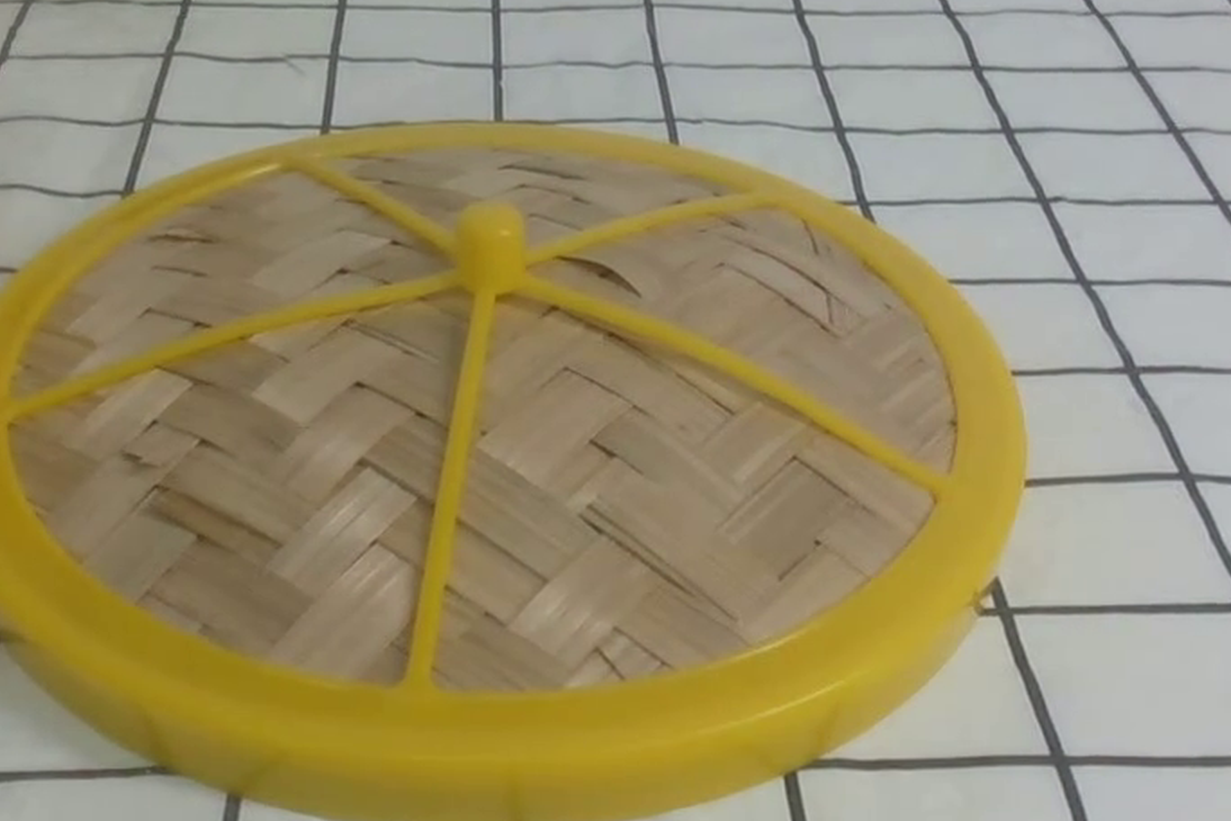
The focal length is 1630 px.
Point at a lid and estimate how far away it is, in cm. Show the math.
Position in the image: (576, 301)
Edges: (0, 452), (1005, 375)
Size in pixels = √((1005 − 0)² + (452 − 375)²) = 1008 px
Physical size ≈ 20.5 cm
Depth = focal length × physical size / size in pixels = 1630 × 20.5 / 1008 = 33.1 cm
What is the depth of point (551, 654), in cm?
27.3
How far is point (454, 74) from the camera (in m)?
0.48
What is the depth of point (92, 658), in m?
0.28
